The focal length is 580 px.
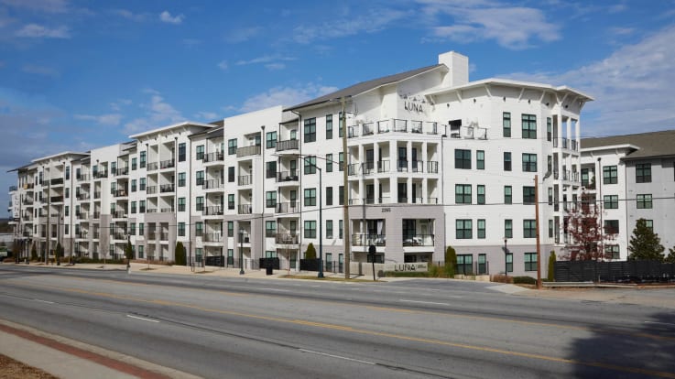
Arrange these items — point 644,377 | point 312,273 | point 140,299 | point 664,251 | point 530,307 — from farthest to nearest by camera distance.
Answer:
point 664,251, point 312,273, point 140,299, point 530,307, point 644,377

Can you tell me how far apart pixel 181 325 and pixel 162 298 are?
394 inches

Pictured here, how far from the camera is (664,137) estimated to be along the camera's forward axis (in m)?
64.5

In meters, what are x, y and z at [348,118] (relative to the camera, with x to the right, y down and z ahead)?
(1.02, -6.61, 54.06)

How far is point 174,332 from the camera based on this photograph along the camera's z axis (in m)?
18.6

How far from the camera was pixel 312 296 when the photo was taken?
29.3 meters

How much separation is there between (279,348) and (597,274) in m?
29.6

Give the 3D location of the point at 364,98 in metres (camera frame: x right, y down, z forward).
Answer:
(2.60, -8.61, 54.91)

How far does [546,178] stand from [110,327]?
145 ft

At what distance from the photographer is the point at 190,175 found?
7400 centimetres

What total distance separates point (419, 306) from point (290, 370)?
11884 mm

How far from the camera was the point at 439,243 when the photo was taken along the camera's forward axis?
50.3 metres

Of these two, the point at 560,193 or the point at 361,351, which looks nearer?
the point at 361,351

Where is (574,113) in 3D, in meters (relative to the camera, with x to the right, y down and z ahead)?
(23.98, -7.64, 58.72)

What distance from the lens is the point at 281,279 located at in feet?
143

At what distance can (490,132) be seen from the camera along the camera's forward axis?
174ft

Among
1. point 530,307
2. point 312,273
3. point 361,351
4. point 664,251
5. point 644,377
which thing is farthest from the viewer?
point 664,251

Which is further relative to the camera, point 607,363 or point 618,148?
point 618,148

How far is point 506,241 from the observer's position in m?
51.1

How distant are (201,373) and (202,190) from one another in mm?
59356

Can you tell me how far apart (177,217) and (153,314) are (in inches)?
2160

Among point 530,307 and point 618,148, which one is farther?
point 618,148

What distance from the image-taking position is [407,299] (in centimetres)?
2675
